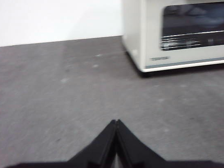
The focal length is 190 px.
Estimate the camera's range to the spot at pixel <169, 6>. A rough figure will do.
roughly 34 centimetres
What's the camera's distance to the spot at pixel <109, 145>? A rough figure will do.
roughly 9 centimetres
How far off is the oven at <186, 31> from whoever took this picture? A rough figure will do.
roughly 37 centimetres
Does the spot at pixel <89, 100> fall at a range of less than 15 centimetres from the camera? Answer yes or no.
no
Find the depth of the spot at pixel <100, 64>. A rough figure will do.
roughly 51 centimetres
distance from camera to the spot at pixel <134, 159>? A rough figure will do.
roughly 8 centimetres
